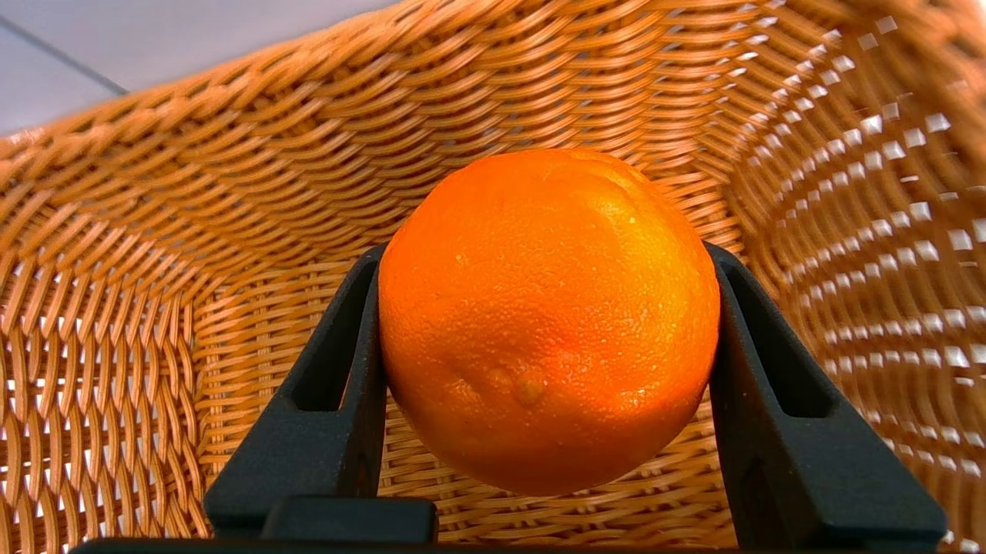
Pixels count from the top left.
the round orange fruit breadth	7 cm
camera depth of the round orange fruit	9 cm
